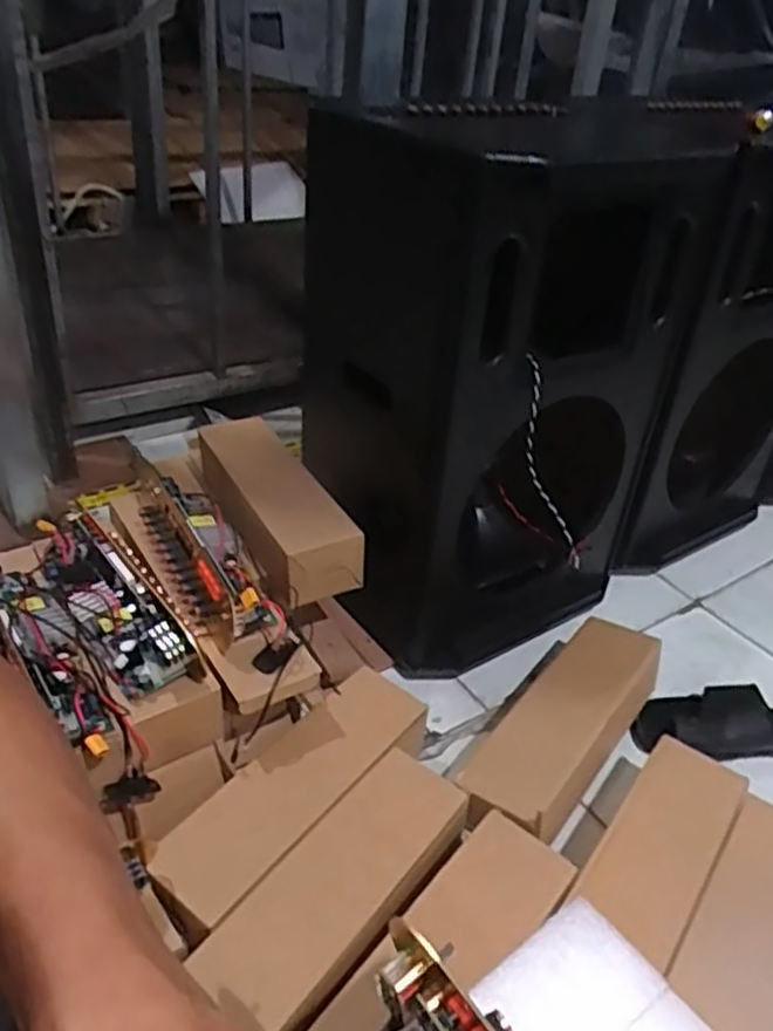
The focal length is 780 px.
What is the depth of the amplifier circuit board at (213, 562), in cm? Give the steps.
Edge pixels: (138, 455), (248, 635)
Actual span ≈ 23.7 cm
Apparent span = √((248 - 138)² + (635 - 455)²) = 211 px
Depth = focal length × actual span / apparent span = 780 × 23.7 / 211 = 87.6 cm
